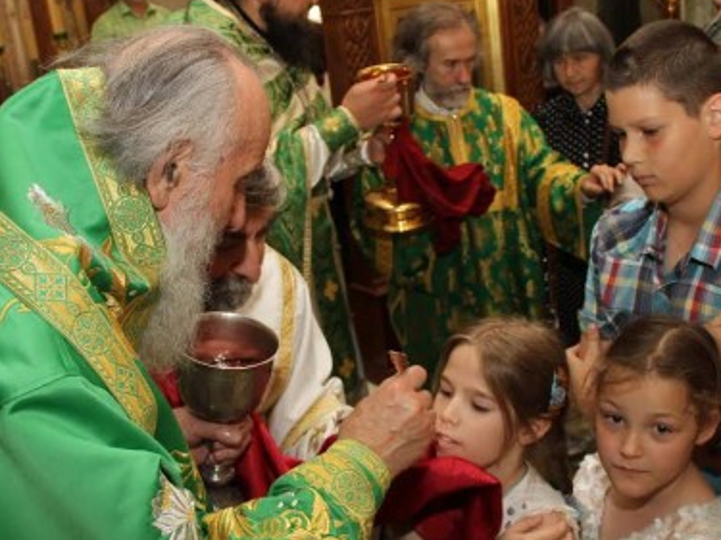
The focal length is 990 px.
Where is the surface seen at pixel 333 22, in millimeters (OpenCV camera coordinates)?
(-112, -1041, 4176)

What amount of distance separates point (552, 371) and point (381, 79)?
61.8 inches

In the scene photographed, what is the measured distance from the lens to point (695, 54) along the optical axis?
1752 millimetres

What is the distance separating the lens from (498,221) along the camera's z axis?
12.6 ft

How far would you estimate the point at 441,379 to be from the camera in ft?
6.19

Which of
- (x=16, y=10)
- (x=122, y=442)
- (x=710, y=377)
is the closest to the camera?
(x=122, y=442)

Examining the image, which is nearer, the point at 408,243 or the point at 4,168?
the point at 4,168

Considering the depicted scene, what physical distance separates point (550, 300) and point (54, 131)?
3.16 m

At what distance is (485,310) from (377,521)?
7.34ft

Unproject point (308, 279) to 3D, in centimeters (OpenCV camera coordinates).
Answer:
(-18, 3, 342)

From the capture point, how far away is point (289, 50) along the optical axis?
133 inches

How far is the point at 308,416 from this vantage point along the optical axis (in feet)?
6.81

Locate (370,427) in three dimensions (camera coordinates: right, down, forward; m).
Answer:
(0.01, 0.24, 1.48)

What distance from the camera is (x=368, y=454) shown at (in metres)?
1.43

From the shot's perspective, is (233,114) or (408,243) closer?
(233,114)

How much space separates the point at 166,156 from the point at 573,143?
2780 millimetres

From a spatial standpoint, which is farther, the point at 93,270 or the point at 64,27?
the point at 64,27

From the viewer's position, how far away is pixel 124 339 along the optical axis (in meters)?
1.30

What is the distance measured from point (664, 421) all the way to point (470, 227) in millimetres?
2210

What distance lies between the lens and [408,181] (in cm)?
358

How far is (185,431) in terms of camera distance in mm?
1699

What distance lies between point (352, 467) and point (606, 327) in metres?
0.81

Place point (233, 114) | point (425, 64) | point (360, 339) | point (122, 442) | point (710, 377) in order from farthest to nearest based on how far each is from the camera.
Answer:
point (360, 339) → point (425, 64) → point (710, 377) → point (233, 114) → point (122, 442)
